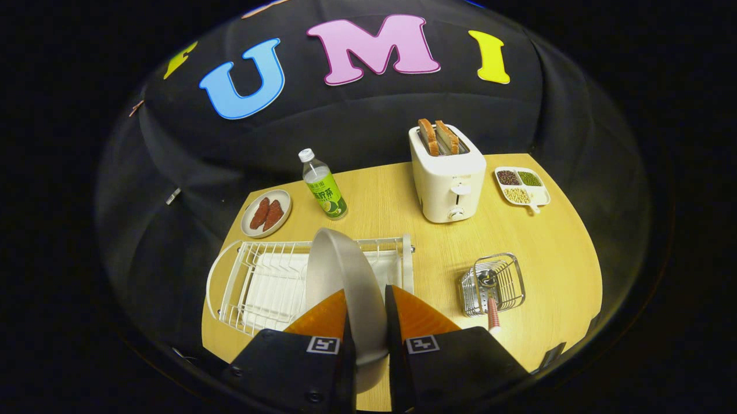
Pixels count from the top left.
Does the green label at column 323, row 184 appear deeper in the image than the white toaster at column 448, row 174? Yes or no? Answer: yes
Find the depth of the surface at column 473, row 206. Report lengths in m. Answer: 0.351 meters
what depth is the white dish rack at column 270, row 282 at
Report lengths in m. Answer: 0.365 meters
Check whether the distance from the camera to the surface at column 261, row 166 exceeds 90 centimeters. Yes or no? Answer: no
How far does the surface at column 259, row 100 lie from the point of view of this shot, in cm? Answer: 41.9 centimeters
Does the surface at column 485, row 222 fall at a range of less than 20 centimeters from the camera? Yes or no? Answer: no
